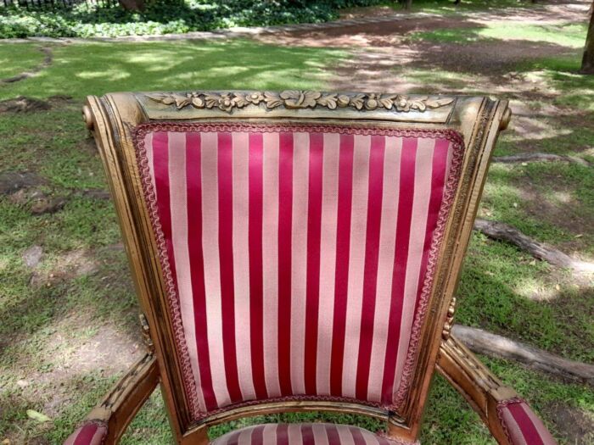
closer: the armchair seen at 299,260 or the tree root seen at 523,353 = The armchair.
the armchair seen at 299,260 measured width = 23.4 in.
